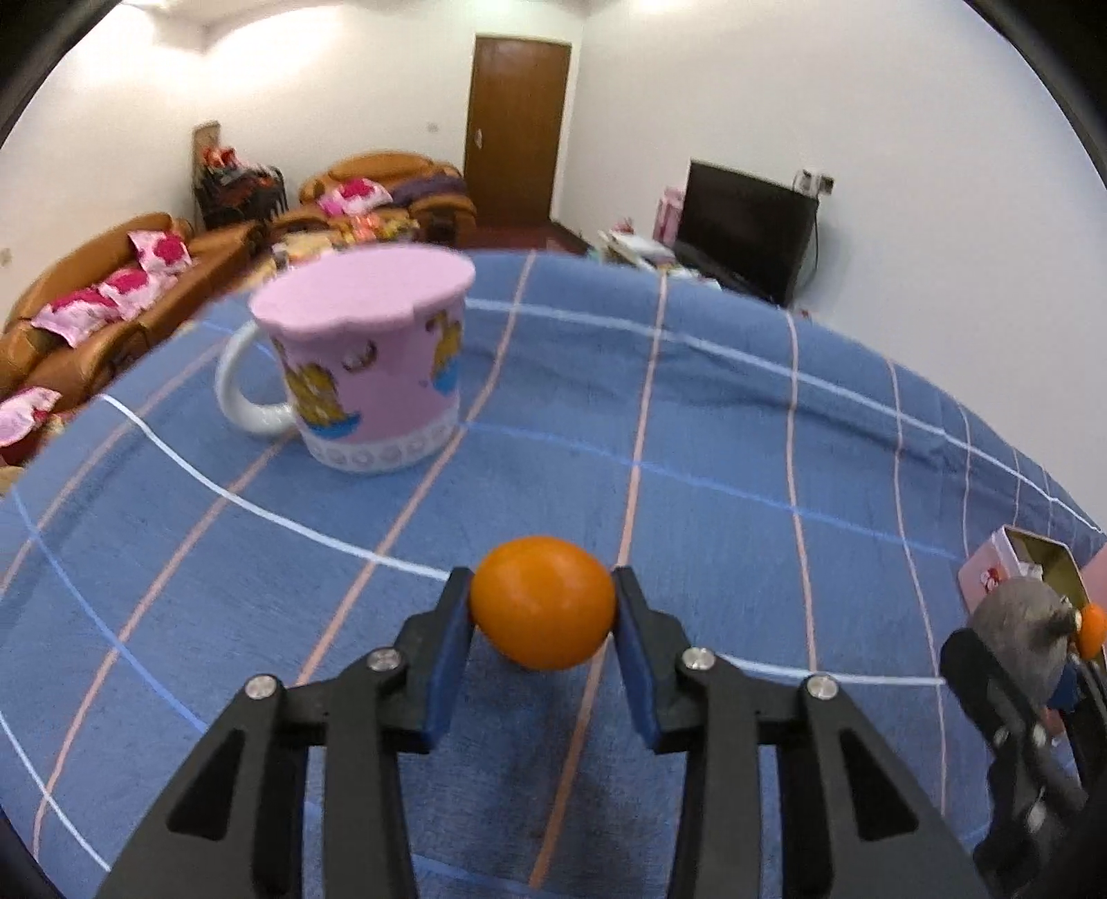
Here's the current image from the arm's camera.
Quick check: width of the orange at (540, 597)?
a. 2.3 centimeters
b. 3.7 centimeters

b

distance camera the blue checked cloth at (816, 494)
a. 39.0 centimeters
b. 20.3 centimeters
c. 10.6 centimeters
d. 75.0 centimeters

b

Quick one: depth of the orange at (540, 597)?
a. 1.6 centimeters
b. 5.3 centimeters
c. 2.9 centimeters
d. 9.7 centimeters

d

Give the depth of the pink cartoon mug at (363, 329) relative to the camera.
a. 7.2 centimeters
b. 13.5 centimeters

b

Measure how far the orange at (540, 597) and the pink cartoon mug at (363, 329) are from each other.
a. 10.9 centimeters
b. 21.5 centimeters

a

